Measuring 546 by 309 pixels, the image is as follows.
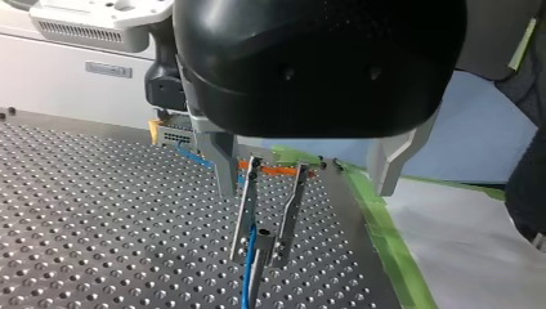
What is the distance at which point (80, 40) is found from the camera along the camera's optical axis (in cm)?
28.0

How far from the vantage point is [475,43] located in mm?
1085

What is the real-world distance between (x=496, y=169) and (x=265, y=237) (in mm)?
728

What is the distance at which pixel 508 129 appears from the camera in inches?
35.02

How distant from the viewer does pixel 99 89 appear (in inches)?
41.94

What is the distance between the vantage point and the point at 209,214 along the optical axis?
0.45 metres

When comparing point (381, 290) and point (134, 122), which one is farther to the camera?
point (134, 122)

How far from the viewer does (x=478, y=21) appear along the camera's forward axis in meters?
1.06

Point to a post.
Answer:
(258,282)

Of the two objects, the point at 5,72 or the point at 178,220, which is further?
the point at 5,72

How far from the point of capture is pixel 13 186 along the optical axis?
1.396ft

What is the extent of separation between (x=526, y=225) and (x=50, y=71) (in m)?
1.13

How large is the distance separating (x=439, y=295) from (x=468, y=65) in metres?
0.92

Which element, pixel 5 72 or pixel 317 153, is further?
pixel 5 72

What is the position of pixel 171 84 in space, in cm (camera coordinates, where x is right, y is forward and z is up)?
(-9.7, 36.0, 7.6)

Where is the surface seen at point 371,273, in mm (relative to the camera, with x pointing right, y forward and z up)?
(98, 408, -111)

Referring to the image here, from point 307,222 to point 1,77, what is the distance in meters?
0.97

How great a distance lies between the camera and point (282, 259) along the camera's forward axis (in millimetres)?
215
